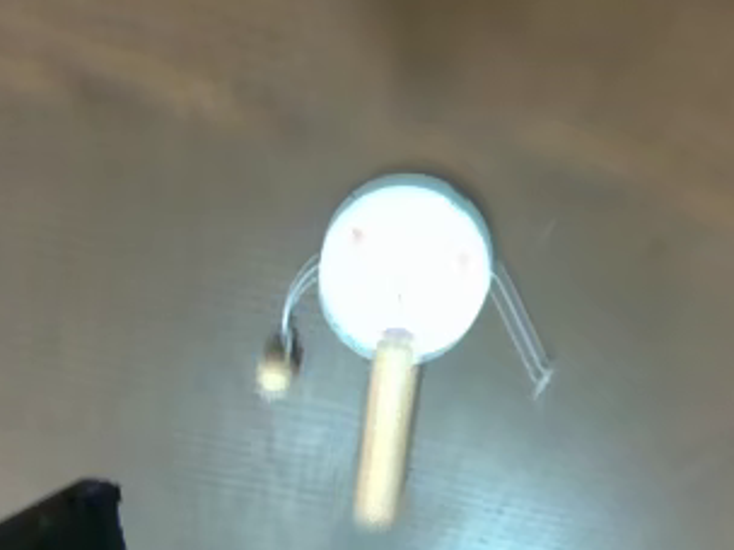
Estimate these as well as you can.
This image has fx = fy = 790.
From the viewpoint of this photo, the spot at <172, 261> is 25.1cm away.
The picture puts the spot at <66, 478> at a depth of 27.1cm.
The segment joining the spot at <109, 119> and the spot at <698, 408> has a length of 20.2cm.
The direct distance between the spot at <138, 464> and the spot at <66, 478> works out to 2.4cm.
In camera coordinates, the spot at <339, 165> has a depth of 23.8cm.
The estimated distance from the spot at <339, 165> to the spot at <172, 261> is 6.0cm.
